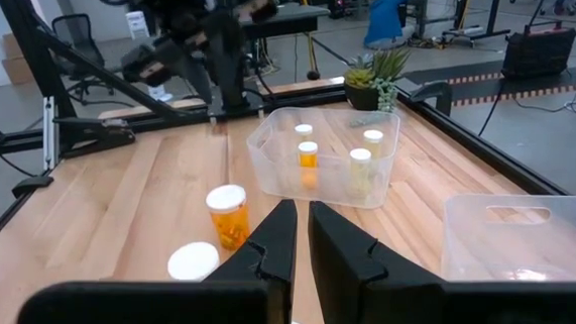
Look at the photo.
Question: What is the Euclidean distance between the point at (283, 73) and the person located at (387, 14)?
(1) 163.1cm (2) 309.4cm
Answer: 1

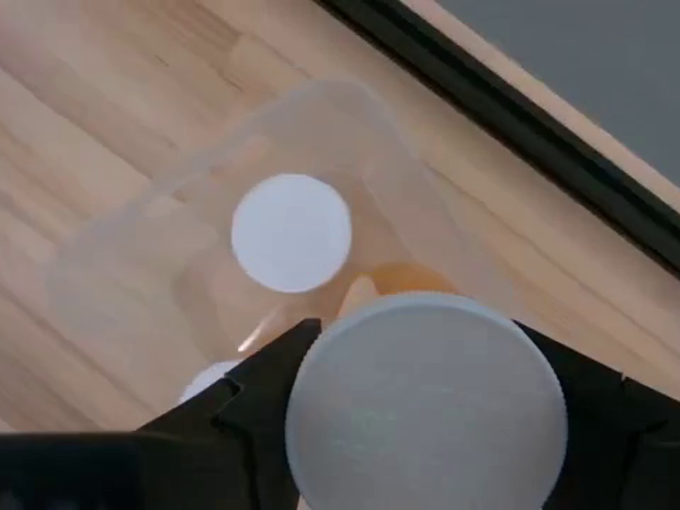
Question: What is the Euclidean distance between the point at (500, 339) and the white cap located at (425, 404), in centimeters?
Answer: 1.5cm

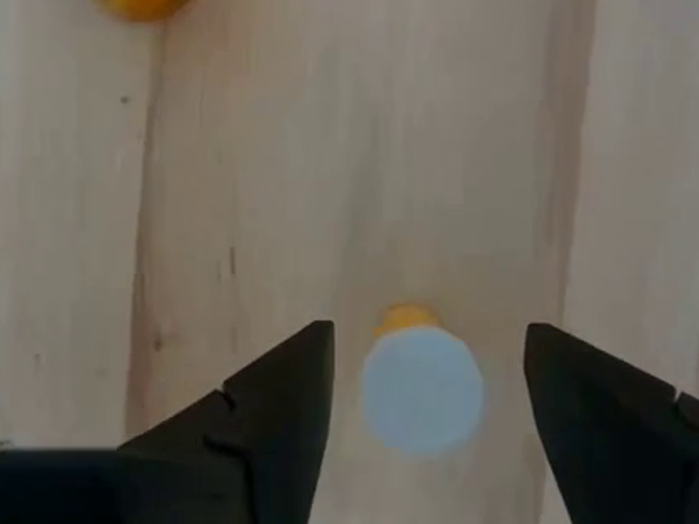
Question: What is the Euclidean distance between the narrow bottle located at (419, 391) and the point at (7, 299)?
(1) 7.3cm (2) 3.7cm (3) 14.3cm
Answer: 3

